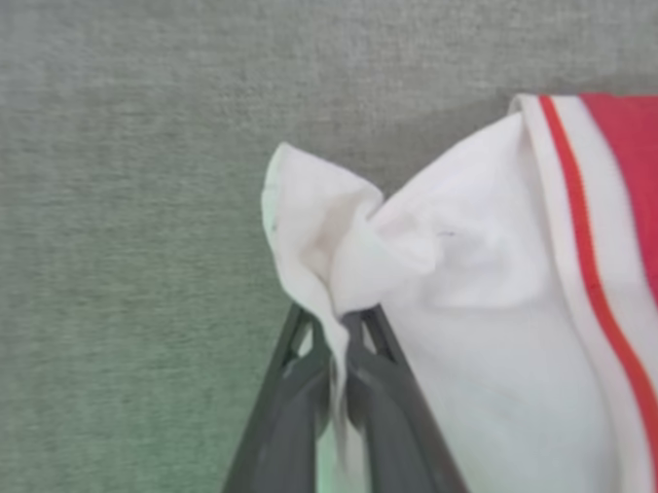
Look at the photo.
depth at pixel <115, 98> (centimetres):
13.0
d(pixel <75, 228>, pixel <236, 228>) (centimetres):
4.2
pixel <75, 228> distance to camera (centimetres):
12.9
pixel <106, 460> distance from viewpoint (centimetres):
13.2
